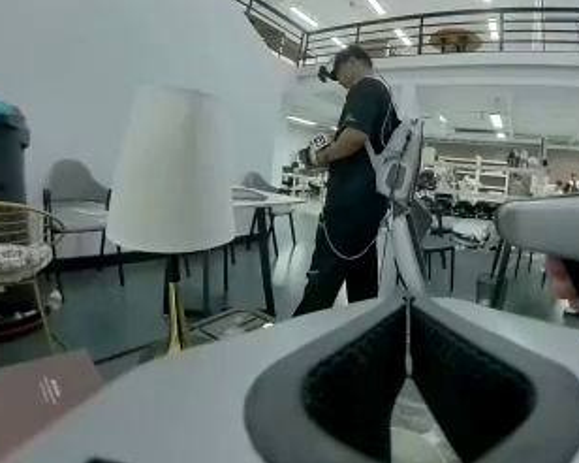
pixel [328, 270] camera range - 1.30 metres
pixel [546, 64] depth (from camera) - 2.08 metres
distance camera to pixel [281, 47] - 4.75 metres
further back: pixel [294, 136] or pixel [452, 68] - pixel [294, 136]
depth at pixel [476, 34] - 2.97 metres
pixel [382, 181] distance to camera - 1.16 metres
